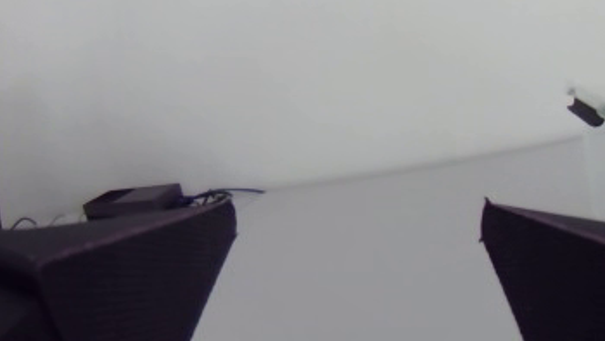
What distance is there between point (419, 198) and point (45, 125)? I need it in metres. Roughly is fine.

1.05

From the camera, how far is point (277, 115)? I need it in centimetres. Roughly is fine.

82

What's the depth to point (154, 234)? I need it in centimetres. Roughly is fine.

7

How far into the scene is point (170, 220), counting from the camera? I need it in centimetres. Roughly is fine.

8

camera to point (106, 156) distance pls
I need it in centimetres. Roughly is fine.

97

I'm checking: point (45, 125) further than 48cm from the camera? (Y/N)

Y

